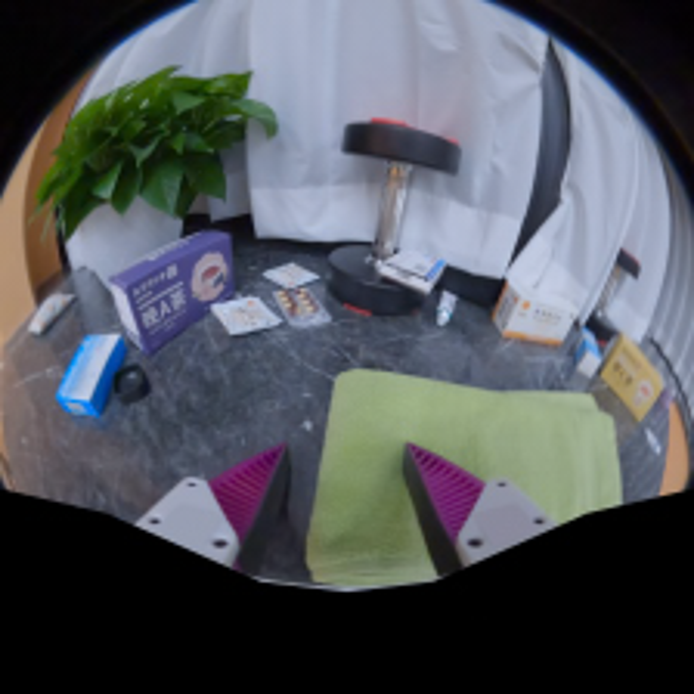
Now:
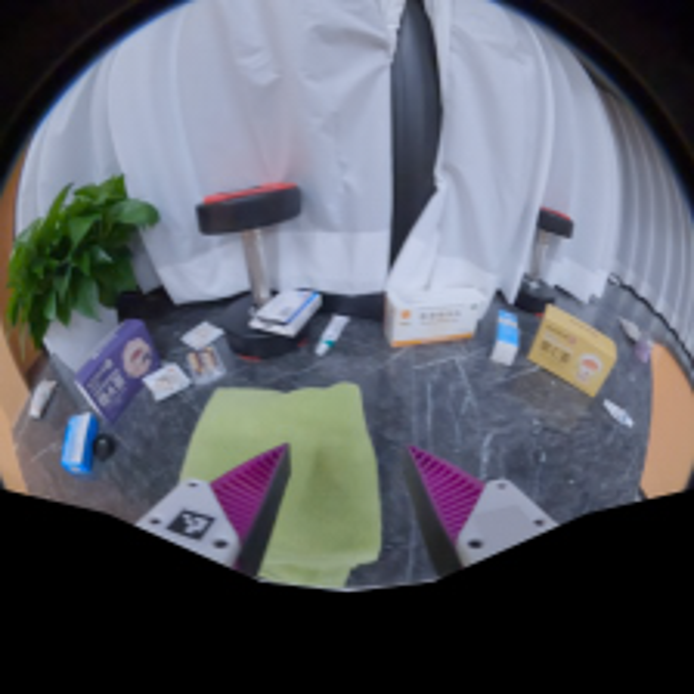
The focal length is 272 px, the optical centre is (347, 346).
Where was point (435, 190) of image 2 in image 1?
[560, 201]
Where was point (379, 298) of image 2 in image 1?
[498, 284]
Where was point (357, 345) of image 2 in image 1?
[471, 325]
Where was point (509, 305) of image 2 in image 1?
[579, 326]
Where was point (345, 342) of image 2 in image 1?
[459, 319]
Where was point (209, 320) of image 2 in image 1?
[296, 262]
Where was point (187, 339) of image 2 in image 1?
[271, 275]
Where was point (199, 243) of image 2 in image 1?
[316, 172]
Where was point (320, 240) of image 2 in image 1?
[453, 210]
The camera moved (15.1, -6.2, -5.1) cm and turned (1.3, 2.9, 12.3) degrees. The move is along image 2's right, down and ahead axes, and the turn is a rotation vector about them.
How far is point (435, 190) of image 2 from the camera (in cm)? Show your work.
Same point in image 1: (560, 201)
Lens distortion: too large to triangulate
Depth by eye ≈ 38.1 cm
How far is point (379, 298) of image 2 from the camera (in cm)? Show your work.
Same point in image 1: (498, 284)
Lens distortion: too large to triangulate
Depth by eye ≈ 47.7 cm
